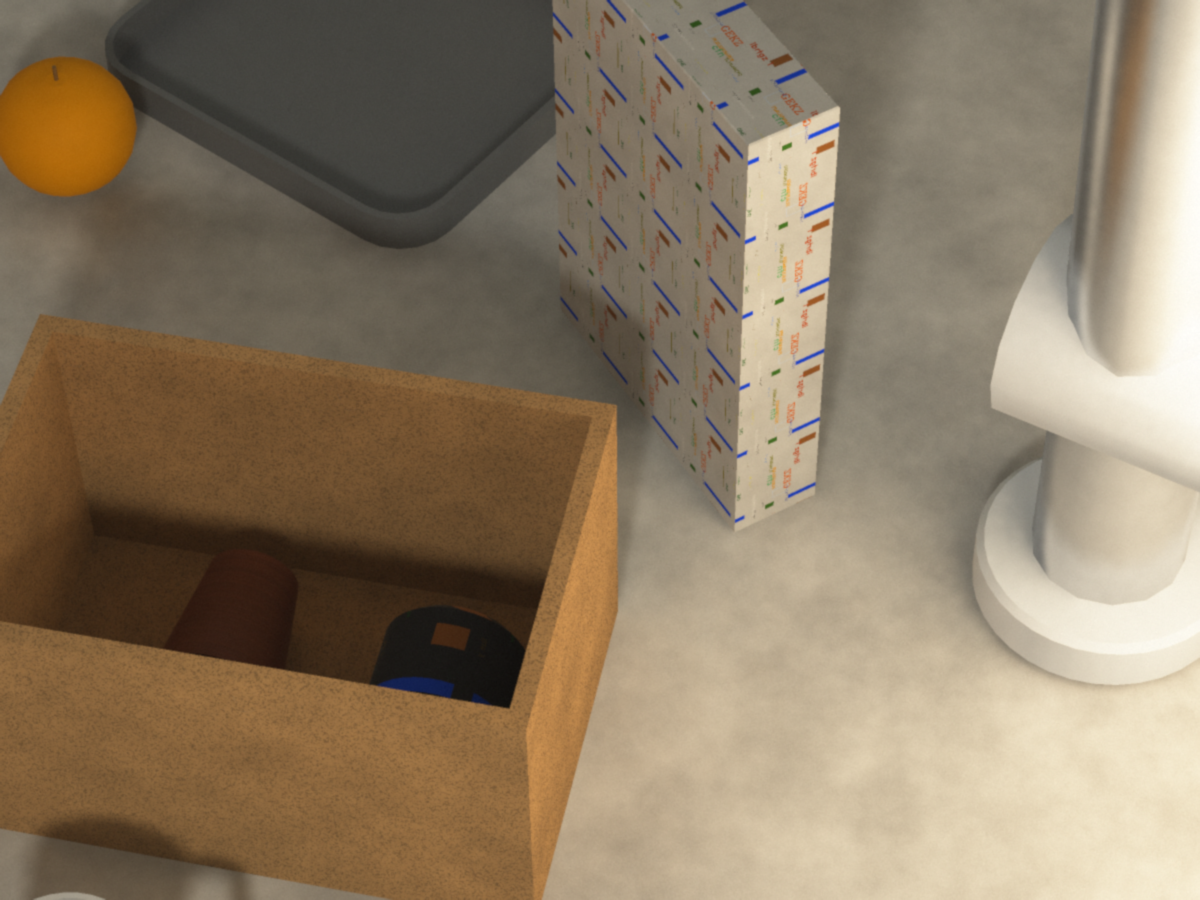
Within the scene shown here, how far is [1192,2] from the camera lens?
1.38 m

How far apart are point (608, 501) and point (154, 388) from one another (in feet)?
0.79

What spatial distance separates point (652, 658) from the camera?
1.75 m

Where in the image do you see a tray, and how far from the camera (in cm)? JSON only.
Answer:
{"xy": [351, 98], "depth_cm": 202.1}

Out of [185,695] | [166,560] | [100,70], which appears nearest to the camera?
[185,695]

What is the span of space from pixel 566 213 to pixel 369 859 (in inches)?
15.84

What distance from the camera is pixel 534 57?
2.04 metres

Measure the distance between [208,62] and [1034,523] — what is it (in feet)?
2.03

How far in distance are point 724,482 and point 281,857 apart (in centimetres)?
32.3

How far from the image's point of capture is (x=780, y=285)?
5.478ft

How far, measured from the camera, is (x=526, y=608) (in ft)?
5.81

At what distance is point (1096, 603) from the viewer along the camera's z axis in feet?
5.68

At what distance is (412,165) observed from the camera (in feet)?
6.51

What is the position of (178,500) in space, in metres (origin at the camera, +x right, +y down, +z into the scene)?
(-0.225, 0.027, 1.766)

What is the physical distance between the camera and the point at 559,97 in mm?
1776

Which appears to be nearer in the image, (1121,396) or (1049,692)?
(1121,396)

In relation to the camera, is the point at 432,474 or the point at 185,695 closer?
the point at 185,695

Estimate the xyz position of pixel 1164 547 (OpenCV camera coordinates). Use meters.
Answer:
(0.290, 0.050, 1.703)
